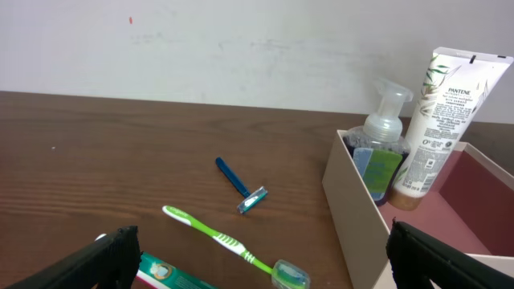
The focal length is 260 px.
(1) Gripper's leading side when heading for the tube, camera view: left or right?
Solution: right
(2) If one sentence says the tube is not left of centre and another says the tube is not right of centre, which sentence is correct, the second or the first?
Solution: the first
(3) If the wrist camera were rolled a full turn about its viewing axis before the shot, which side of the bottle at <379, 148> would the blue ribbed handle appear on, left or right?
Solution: left
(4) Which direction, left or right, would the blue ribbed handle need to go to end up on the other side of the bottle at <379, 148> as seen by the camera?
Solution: right
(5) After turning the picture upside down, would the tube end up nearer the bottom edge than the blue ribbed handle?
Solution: yes
